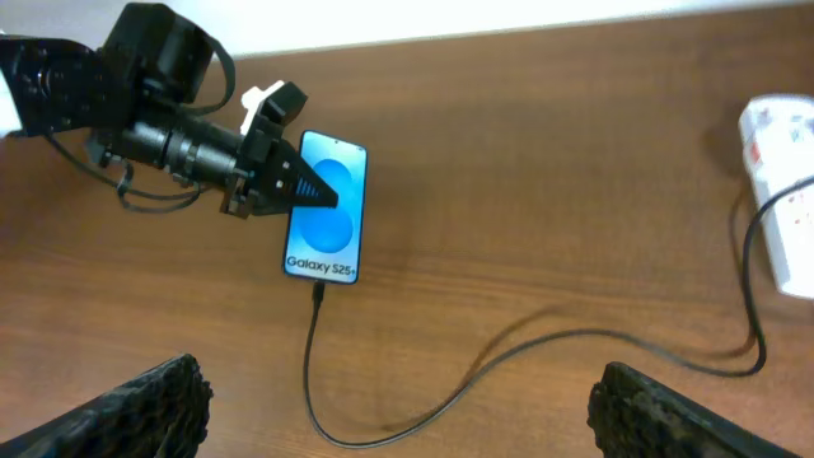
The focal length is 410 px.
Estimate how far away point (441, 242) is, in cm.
45.7
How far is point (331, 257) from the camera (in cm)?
40.7
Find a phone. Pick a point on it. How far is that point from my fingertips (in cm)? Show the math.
Where the fingertips would meet: at (402, 379), depth: about 9.5 cm
Phone: at (323, 241), depth: about 40.8 cm
Ahead = object depth - fingertip depth = 40.8 - 9.5 = 31.3 cm
Right of the fingertips: about -7.8 cm
Down from the fingertips: about -2.1 cm
Straight-line distance = sqrt(ahead^2 + right^2 + down^2) = sqrt(31.3^2 + (-7.8)^2 + (-2.1)^2) = 32.3 cm
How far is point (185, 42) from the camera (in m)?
0.35
